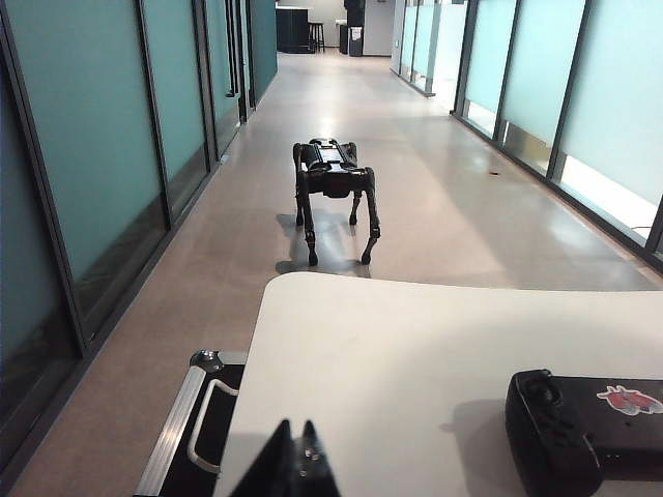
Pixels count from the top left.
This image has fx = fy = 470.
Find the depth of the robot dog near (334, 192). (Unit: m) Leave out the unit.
2.01
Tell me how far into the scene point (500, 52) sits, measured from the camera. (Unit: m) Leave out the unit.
4.17
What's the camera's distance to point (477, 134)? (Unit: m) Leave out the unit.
4.76
